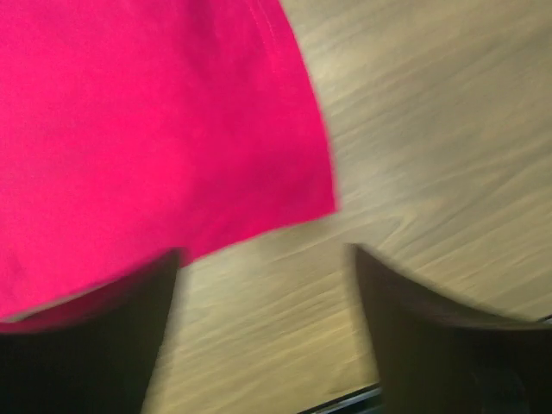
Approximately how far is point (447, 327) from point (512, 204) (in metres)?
0.21

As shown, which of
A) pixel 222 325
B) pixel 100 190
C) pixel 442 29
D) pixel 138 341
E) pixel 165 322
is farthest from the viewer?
pixel 222 325

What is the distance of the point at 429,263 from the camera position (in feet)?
0.79

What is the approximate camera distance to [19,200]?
0.23 m

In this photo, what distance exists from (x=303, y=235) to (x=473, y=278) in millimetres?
127

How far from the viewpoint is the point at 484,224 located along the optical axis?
0.768 ft

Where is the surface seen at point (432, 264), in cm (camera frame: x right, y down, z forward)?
(10.9, 3.9, 24.0)

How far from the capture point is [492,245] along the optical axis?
9.34 inches

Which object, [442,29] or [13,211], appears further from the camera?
[13,211]

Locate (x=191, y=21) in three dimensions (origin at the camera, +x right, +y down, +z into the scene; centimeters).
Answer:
(-5.3, -11.4, 20.5)

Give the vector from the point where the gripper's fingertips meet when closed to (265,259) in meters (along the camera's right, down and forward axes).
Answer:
(-0.004, 0.016, 0.090)

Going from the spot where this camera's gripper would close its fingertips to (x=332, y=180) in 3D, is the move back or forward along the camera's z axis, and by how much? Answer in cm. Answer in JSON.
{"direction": "forward", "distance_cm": 7.7}

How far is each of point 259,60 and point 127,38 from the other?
0.269 ft

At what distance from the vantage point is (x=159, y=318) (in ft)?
0.37

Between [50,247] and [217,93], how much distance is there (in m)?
0.16

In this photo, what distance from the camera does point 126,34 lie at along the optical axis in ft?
0.68

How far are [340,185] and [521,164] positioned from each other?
0.12 meters

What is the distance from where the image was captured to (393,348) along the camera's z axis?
0.09m

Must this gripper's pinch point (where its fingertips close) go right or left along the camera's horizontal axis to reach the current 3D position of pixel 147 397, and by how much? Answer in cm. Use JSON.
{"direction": "left", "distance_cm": 3.5}

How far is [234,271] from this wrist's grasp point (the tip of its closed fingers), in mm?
99

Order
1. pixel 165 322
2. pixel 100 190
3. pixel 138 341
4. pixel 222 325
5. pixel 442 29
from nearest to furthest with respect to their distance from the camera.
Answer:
pixel 138 341 → pixel 165 322 → pixel 442 29 → pixel 100 190 → pixel 222 325

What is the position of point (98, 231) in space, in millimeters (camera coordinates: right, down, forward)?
(-124, 15, 235)

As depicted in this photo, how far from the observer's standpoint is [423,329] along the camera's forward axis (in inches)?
2.76

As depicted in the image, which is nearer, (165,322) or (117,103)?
(165,322)

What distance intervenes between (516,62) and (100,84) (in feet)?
0.86

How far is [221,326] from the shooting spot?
0.25 m

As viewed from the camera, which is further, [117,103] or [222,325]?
[222,325]
